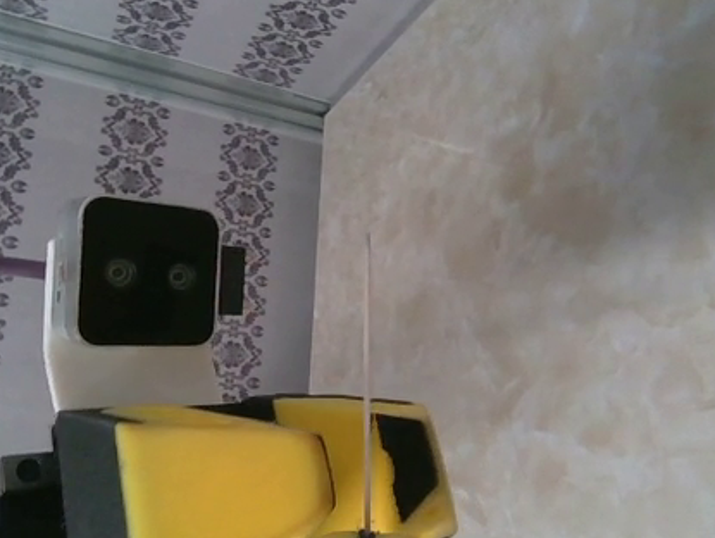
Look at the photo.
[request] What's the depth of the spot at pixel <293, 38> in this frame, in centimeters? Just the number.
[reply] 73.4
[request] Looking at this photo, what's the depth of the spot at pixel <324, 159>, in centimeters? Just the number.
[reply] 78.5
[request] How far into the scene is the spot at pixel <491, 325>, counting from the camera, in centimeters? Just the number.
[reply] 44.5
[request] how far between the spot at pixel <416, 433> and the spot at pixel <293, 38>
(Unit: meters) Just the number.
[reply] 0.660
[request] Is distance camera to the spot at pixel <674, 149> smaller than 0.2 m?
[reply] nope
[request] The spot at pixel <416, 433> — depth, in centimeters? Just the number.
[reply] 14.1
